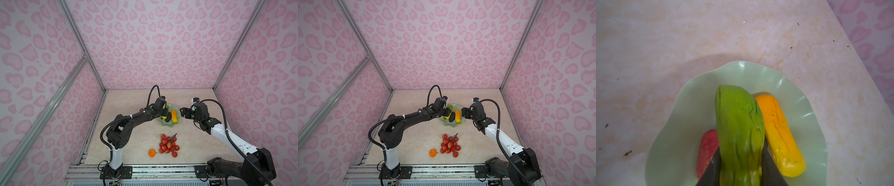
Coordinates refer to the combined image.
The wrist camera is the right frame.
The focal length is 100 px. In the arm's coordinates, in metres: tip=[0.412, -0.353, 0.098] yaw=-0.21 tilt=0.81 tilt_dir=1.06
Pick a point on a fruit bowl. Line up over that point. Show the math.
Fruit bowl: at (686, 112)
Going straight down, the gripper lands at: (741, 153)
Offset right in the image ≈ -0.056 m
Offset up in the image ≈ 0.037 m
Image right, in the arm's axes = (cos(yaw), sin(yaw)) = (cos(-0.21), sin(-0.21)) = (0.978, -0.208)
Image up, in the arm's axes = (-sin(yaw), cos(yaw)) = (0.208, 0.978)
Move = offset right × image right + offset up × image up = -0.056 × (0.978, -0.208) + 0.037 × (0.208, 0.978) = (-0.047, 0.048) m
New position = tip + move = (0.412, -0.353) + (-0.047, 0.048) = (0.365, -0.305) m
Length of the move = √((-0.047)² + 0.048²) = 0.067 m
Lined up before the move (within 0.02 m)? 0.067 ≥ 0.02, so no
